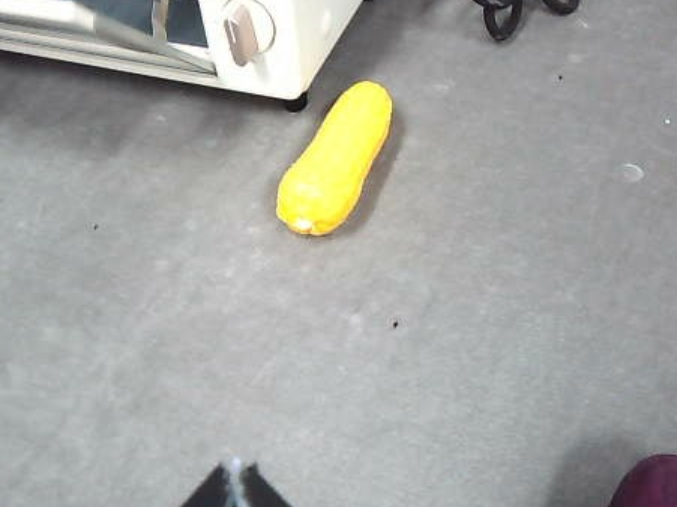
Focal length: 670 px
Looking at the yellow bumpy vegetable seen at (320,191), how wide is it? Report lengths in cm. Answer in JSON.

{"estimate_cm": 4.0}

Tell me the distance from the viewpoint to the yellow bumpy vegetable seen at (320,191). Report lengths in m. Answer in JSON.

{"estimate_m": 0.393}

